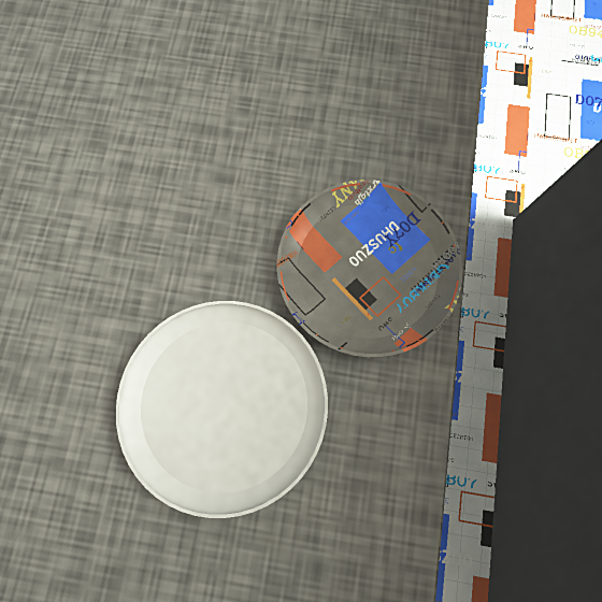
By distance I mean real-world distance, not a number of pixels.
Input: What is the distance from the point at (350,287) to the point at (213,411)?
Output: 6.5 inches
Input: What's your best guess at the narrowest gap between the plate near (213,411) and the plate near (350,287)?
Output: 0.2 inches
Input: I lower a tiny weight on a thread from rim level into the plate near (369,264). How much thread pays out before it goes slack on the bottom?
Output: 0.5 inches
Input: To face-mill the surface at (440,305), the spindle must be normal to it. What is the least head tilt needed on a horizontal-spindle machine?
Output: 54°
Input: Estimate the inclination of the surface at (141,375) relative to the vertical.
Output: 67°
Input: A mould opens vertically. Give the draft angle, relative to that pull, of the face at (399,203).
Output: 56°
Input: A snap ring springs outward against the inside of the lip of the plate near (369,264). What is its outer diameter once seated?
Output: 6.4 inches
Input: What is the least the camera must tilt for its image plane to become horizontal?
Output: 13°
